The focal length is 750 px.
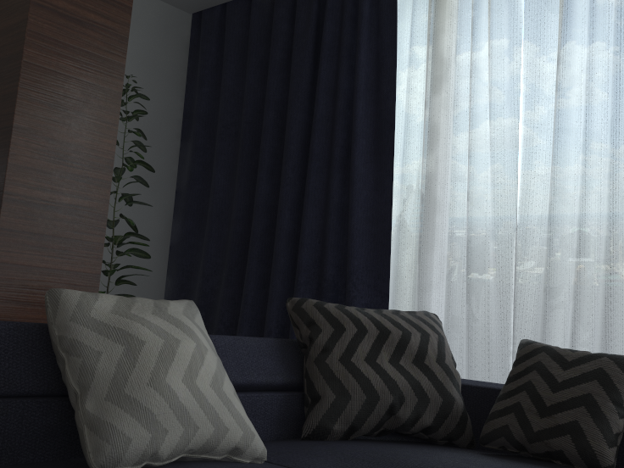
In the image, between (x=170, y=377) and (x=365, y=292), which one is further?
(x=365, y=292)

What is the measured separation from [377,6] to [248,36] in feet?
3.04

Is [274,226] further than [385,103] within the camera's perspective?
Yes

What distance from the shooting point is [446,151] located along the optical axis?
3532mm

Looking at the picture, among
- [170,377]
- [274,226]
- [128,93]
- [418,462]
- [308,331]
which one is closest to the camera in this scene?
[170,377]

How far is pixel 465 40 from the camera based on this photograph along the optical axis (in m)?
3.52

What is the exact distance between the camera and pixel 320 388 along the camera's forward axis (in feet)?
7.60

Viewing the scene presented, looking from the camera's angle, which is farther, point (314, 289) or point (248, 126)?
point (248, 126)

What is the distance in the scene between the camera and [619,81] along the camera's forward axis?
2.98 meters

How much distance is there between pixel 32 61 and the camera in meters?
2.76

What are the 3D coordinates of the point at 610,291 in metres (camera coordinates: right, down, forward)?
(1.13, 0.22, 2.90)

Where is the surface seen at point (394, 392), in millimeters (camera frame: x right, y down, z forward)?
(252, 486, 2335)

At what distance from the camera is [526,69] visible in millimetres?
3284

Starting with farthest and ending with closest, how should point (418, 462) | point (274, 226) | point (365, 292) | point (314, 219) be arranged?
point (274, 226)
point (314, 219)
point (365, 292)
point (418, 462)

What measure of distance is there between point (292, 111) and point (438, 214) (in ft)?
3.36

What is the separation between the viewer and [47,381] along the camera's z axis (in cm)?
173

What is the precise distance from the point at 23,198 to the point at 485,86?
2.06 meters

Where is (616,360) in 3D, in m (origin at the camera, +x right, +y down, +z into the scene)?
(0.88, 0.37, 2.23)

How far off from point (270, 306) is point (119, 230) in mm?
1054

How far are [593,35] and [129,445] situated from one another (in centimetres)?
252

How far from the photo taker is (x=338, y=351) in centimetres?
239

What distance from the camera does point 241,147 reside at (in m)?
4.24

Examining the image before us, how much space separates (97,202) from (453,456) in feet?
5.61
